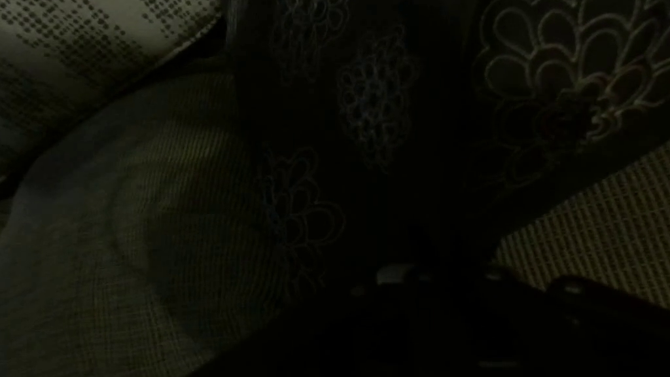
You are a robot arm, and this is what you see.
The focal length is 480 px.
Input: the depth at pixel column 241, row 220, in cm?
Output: 42.2 cm
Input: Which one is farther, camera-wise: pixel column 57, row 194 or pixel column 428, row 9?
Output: Pixel column 57, row 194
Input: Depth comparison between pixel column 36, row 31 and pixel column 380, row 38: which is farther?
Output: Pixel column 36, row 31
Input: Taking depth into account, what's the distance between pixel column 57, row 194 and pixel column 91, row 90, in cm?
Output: 12.4 cm
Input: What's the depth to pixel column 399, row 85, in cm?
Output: 16.3 cm
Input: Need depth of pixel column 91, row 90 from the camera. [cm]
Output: 56.2 cm
